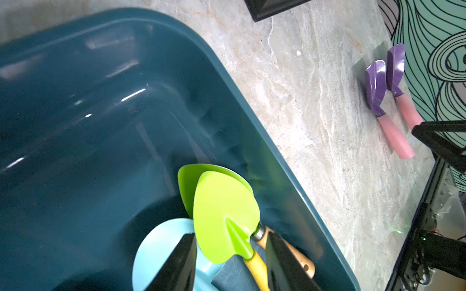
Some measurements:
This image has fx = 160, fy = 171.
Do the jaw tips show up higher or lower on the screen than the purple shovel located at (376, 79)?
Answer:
Lower
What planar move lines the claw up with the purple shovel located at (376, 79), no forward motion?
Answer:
Right by 28.2cm; up by 5.6cm
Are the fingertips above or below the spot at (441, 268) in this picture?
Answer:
Above
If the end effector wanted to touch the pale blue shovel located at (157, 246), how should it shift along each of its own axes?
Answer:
Left by 6.4cm; down by 5.0cm; forward by 3.0cm
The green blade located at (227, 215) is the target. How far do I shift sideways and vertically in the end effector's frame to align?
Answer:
Left by 0.3cm; down by 3.7cm
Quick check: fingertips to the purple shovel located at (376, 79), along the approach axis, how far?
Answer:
27.3cm
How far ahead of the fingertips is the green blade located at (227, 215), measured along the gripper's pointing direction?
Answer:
4.9cm
